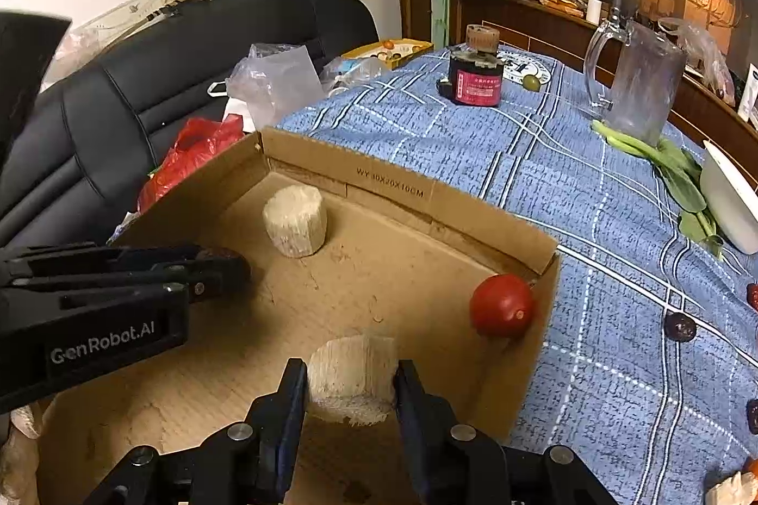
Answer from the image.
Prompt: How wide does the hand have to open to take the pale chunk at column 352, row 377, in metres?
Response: 0.029 metres

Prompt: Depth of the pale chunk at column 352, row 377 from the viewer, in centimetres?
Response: Its depth is about 10.6 centimetres.

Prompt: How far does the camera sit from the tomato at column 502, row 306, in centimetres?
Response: The tomato at column 502, row 306 sits about 13.5 centimetres away.

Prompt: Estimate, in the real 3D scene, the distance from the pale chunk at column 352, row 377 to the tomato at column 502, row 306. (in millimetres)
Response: Around 75 millimetres.

